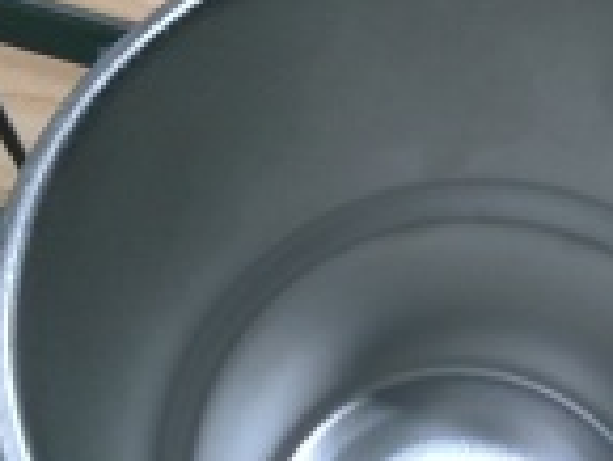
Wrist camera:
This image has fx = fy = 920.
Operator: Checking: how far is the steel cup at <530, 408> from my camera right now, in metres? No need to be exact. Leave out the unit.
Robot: 0.12
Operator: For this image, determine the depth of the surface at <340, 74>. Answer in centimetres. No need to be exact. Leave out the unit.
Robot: 9
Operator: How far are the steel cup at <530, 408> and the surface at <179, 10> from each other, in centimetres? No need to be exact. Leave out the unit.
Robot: 7
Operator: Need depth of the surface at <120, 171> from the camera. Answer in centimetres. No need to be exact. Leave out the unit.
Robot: 7
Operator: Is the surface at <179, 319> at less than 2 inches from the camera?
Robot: No
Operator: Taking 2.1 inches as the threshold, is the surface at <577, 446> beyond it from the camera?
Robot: Yes
